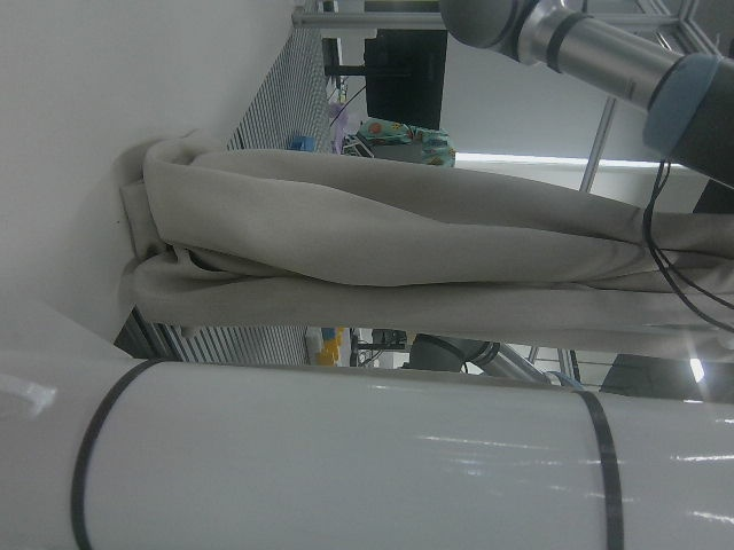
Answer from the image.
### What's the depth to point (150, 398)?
0.290 m.

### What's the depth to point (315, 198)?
0.617 m.

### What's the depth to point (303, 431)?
0.272 m.

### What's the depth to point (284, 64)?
1.250 m.

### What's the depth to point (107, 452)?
0.271 m.

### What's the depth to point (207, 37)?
0.830 m.

